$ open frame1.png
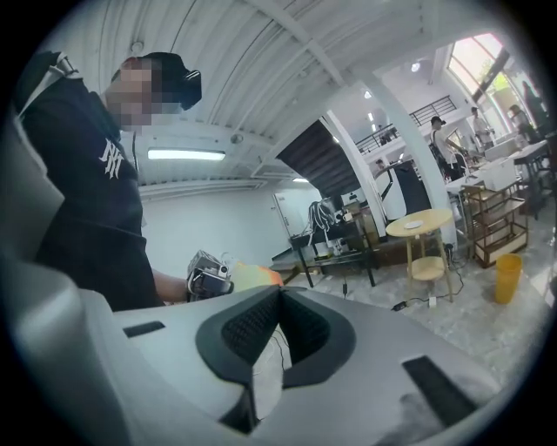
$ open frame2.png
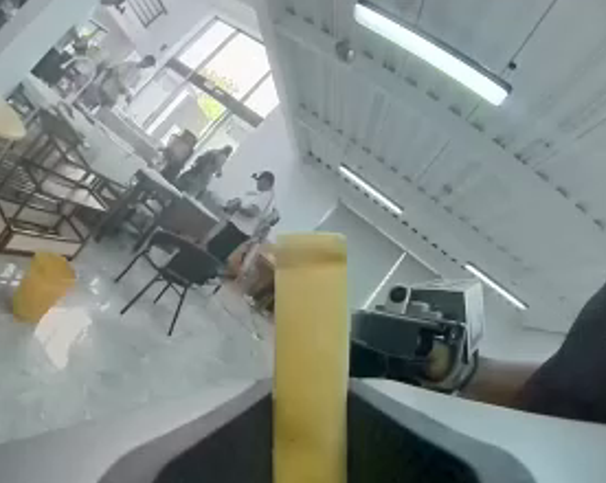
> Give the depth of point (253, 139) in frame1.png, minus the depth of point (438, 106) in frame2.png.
-1 ft
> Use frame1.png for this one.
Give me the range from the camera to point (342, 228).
4 ft
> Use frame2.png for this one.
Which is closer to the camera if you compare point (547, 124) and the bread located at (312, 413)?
the bread located at (312, 413)
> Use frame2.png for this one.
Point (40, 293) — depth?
4 ft
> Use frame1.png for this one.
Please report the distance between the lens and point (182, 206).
8 ft
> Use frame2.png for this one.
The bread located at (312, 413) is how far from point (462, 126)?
8 ft
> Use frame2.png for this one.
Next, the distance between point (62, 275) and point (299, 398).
5 ft
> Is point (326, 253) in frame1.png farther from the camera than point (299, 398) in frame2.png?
yes
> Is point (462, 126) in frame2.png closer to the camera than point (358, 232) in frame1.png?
no
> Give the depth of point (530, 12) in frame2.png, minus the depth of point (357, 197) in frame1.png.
-4 ft
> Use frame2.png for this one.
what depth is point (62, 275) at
4 ft
